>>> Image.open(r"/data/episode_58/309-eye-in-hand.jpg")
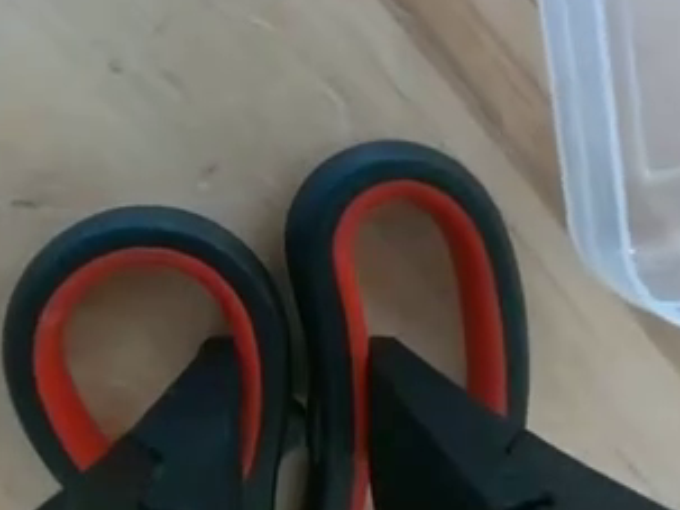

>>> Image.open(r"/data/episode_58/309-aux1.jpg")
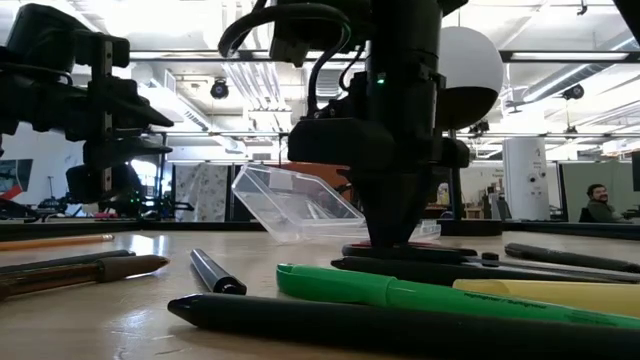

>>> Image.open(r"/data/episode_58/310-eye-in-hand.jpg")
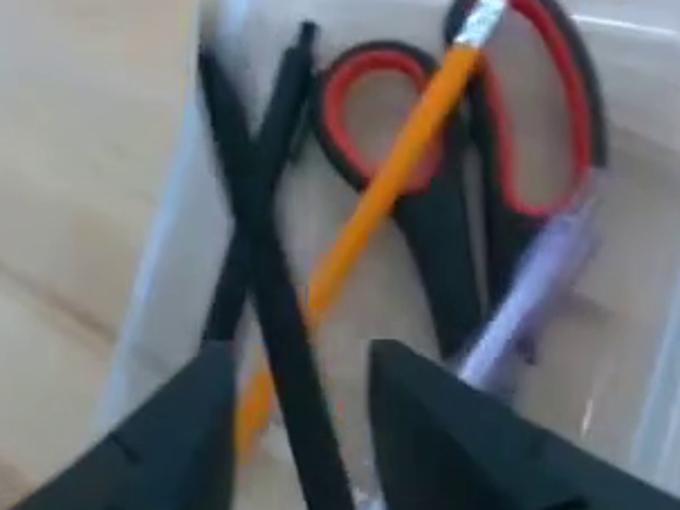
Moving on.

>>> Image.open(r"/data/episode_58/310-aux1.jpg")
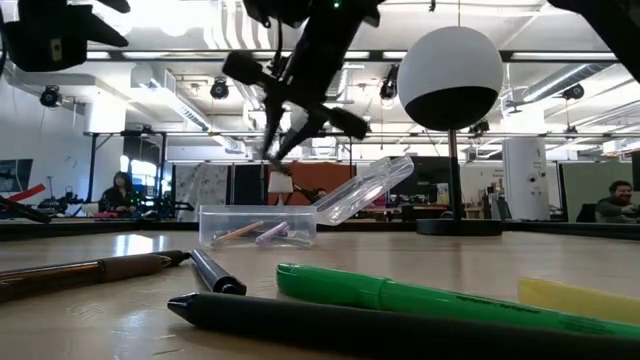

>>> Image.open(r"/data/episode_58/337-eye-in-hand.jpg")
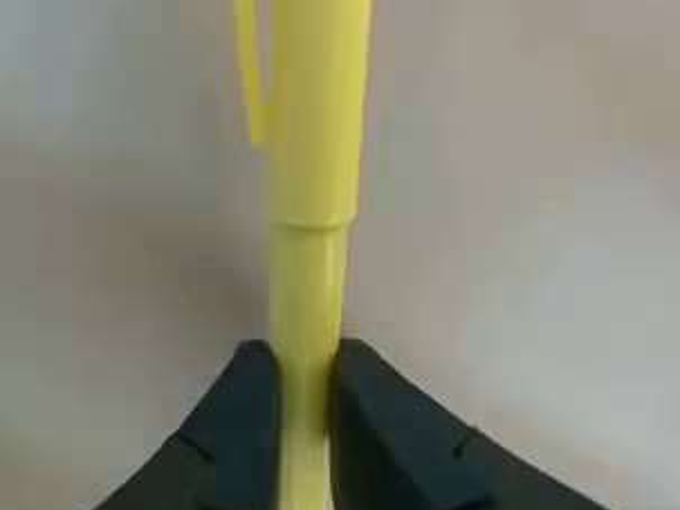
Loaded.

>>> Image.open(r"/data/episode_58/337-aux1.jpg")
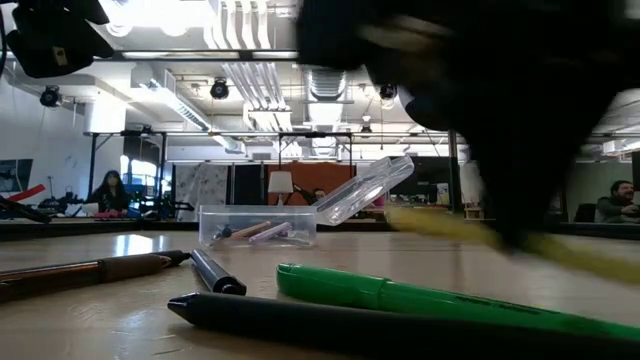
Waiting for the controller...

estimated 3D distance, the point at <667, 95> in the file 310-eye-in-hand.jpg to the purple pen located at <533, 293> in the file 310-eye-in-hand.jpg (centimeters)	6.9
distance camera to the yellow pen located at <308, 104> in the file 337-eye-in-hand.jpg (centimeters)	9.2
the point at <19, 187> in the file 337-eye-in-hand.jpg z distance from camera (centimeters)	10.8
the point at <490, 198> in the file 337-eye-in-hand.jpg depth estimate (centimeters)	12.8
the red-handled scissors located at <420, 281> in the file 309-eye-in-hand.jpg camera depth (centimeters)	10.6
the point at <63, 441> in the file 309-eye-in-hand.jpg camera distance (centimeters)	9.0
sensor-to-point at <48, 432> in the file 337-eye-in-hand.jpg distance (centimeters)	11.9
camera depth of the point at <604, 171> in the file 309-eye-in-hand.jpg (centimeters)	10.8
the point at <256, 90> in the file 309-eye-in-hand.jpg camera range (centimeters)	9.3
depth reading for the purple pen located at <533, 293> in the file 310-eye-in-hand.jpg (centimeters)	19.3
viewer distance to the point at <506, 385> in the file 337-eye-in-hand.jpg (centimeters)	13.8
